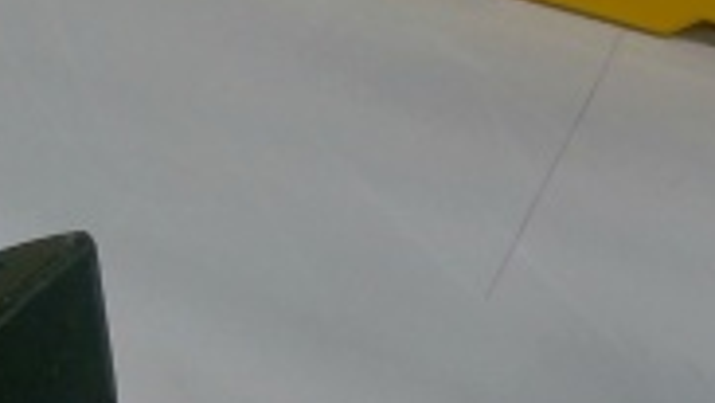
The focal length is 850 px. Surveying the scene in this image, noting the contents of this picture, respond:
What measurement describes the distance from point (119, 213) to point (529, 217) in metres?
0.09

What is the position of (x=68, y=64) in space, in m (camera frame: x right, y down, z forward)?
(-0.069, -0.033, 0.218)

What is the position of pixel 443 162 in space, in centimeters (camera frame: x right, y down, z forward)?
(2.0, -0.9, 19.3)

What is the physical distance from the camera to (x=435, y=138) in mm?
198

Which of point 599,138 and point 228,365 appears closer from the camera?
point 228,365

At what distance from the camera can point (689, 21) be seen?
21.8 centimetres

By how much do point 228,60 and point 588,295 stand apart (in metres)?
0.11

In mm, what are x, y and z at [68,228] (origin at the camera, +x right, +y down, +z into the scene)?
(-58, 6, 179)

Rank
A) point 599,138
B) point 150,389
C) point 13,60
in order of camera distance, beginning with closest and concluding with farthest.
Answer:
point 150,389 → point 599,138 → point 13,60

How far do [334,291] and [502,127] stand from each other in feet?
0.21

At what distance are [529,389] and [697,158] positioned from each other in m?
0.08

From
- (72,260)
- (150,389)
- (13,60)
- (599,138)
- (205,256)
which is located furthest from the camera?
(13,60)

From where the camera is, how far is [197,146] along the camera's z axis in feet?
0.65

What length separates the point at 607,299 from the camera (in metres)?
0.16

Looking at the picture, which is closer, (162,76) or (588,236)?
(588,236)

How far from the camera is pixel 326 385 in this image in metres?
0.15

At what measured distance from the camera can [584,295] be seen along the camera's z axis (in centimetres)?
16.5

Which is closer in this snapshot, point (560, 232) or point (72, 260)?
point (72, 260)

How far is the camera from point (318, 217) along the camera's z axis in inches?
7.14

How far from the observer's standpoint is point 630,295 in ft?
0.54

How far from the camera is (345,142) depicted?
19.8 centimetres
